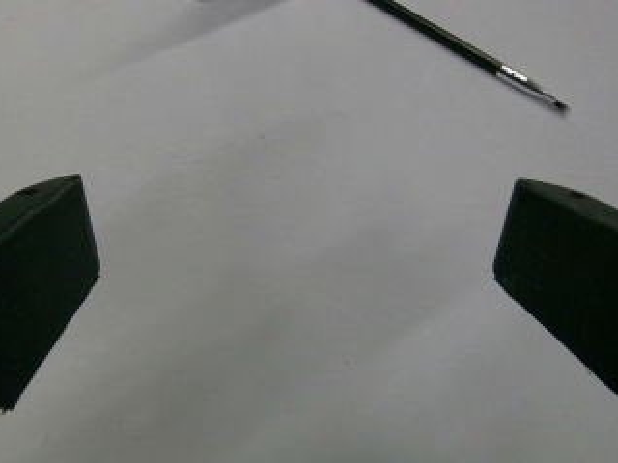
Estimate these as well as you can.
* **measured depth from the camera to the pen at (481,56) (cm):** 22.4
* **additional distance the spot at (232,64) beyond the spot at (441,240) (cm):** 3.8
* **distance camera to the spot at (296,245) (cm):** 16.9
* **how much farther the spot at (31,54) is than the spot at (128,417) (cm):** 7.2
